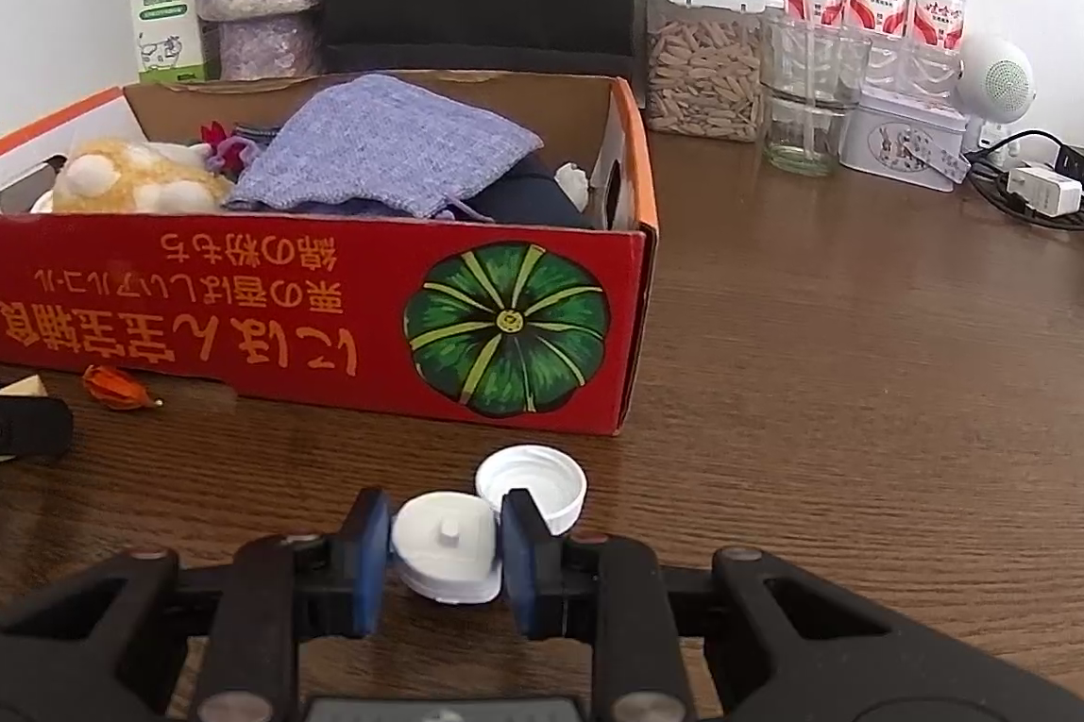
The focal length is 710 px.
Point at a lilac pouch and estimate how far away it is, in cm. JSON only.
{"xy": [388, 141], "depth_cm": 28.7}
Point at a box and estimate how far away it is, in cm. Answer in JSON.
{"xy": [279, 307], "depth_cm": 21.7}
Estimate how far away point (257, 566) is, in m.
0.086
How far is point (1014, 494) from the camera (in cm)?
18.2
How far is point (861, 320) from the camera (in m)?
0.285
